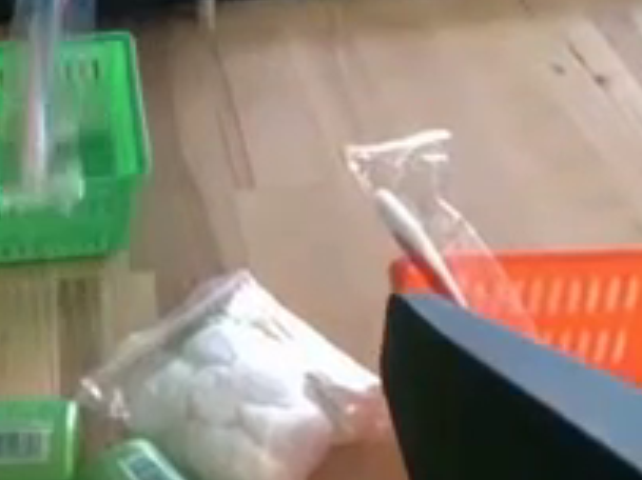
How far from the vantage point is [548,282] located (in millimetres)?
414

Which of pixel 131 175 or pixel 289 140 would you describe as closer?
pixel 131 175

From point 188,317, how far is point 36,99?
0.16 meters

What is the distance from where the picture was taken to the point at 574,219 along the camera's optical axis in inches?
19.93

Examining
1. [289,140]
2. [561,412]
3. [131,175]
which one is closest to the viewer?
[561,412]

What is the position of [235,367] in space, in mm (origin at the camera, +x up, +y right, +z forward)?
(-48, -34, 398)

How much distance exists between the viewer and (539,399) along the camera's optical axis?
0.09 meters

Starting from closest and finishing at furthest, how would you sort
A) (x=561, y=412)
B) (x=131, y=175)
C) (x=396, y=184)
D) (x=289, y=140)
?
(x=561, y=412)
(x=396, y=184)
(x=131, y=175)
(x=289, y=140)

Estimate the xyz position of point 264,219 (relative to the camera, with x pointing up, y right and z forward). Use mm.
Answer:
(10, -28, 491)

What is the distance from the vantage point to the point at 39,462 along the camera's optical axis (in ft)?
1.20

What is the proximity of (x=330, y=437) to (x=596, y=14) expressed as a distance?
13.63 inches

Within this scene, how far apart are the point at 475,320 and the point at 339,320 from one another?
349mm

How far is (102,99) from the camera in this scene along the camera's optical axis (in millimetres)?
509

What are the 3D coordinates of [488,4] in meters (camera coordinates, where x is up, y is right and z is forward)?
(0.139, 0.095, 0.631)

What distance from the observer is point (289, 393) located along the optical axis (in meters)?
0.39

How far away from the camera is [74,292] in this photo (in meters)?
0.45

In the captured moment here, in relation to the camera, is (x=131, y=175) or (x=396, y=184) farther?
(x=131, y=175)

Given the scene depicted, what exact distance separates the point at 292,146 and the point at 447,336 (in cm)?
43.7

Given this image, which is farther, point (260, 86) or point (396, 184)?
point (260, 86)

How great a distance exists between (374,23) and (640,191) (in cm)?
17.7

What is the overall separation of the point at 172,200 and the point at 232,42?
0.455ft

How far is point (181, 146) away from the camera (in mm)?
524

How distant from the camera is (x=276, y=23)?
60.8 cm
